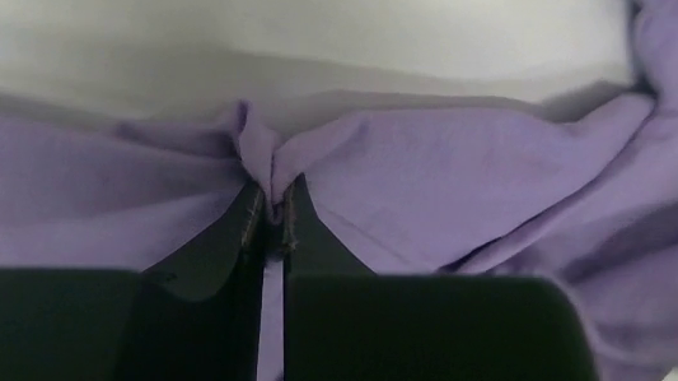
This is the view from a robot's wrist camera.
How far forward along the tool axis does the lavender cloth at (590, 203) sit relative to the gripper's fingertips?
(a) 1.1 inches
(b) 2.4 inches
a
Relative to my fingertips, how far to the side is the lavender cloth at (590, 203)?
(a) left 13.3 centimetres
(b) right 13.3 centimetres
b
